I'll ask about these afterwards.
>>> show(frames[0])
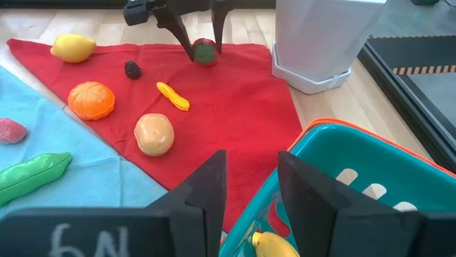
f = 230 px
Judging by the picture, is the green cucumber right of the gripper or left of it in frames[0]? left
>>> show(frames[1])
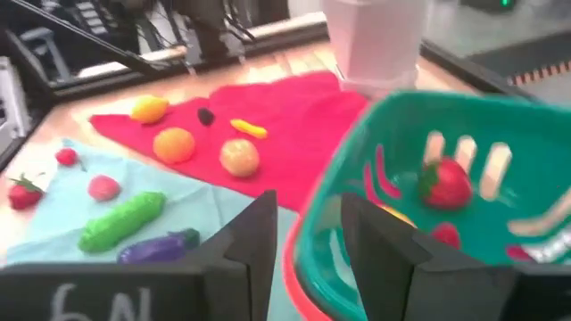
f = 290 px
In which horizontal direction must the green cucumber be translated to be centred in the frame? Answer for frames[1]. right
